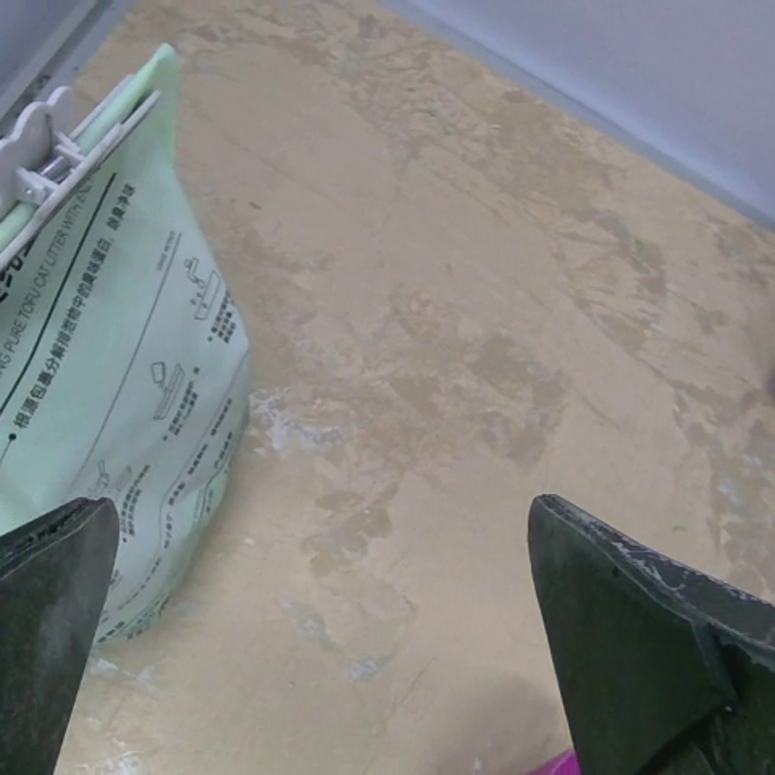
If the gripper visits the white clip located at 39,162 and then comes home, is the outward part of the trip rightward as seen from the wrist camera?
No.
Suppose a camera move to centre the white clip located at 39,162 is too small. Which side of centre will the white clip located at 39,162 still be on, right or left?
Left.
